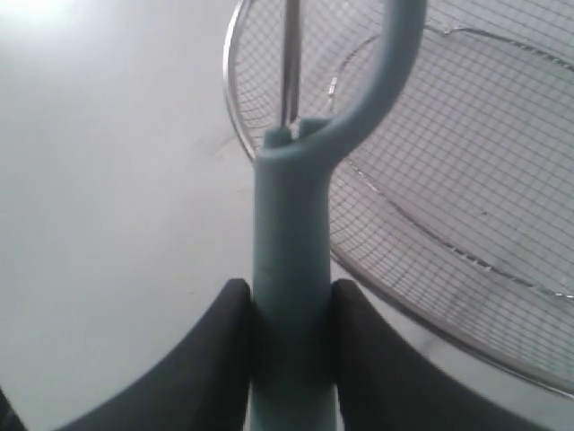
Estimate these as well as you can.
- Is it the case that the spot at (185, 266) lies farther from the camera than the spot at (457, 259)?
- yes
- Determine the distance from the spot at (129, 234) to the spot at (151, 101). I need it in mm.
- 103 mm
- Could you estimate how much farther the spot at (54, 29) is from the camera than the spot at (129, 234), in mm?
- 72 mm
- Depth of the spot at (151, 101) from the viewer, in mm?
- 339 mm
